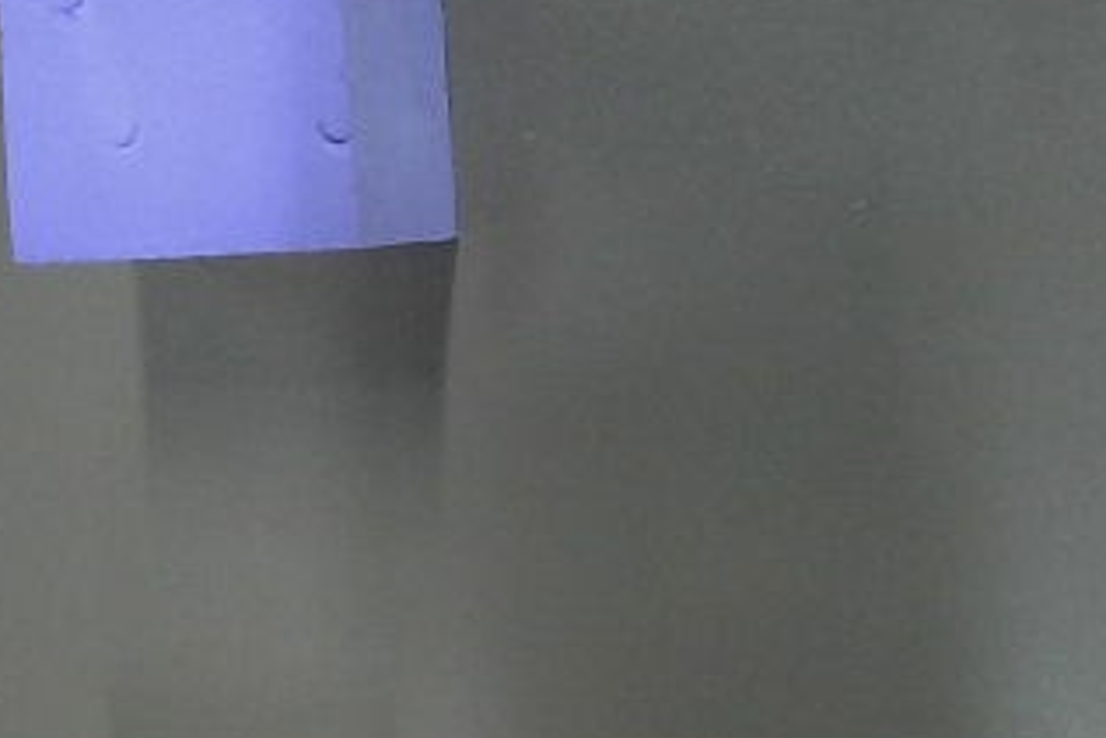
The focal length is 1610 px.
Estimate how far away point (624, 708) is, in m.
0.315
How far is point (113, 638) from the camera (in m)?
0.340
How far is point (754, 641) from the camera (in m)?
0.308
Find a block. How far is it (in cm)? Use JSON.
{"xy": [222, 54], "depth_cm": 26.4}
